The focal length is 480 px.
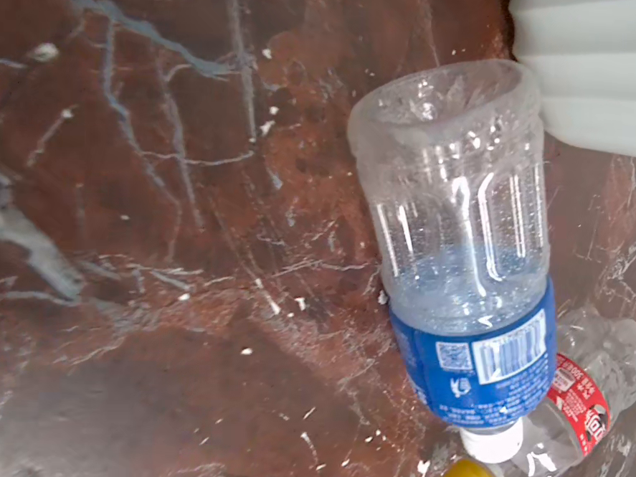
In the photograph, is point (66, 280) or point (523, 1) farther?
point (523, 1)

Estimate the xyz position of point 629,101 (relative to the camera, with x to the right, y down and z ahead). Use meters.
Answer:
(0.118, -0.048, 0.172)

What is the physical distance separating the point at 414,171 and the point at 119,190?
0.08 meters

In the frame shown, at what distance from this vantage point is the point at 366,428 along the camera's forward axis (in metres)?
0.22

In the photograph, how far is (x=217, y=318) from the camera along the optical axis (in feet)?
0.54

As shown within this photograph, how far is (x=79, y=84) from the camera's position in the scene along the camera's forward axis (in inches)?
5.14

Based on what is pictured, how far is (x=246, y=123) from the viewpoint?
0.16m

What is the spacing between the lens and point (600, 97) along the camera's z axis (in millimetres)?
181

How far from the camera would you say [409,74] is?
0.19 m

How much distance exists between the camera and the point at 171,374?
15.8cm

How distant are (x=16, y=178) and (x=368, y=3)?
120 millimetres

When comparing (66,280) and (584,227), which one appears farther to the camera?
(584,227)

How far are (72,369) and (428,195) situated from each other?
0.369 ft

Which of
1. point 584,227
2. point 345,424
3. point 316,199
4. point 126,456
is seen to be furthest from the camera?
point 584,227

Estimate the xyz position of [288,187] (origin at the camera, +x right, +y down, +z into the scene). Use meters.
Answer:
(-0.009, -0.016, 0.170)

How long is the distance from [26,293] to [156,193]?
0.04m

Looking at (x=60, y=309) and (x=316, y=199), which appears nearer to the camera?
(x=60, y=309)

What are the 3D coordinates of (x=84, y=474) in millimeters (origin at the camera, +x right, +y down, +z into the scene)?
(-68, 66, 148)

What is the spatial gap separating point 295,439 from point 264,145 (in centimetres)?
10.9

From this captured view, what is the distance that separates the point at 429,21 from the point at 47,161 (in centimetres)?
14.0

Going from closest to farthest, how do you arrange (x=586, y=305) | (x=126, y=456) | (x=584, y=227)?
(x=126, y=456) < (x=584, y=227) < (x=586, y=305)

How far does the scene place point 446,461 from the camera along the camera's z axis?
265mm

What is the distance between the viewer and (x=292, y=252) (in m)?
0.18
